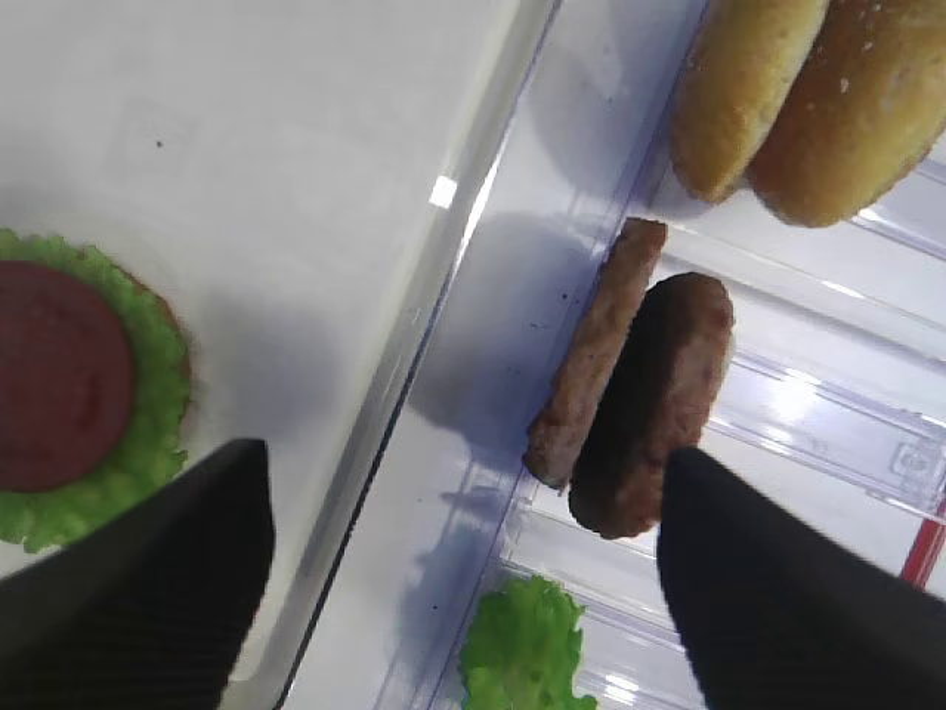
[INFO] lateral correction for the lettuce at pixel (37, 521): left
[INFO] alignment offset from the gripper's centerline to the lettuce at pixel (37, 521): left 6 in and down 4 in
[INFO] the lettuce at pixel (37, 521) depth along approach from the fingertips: 5 in
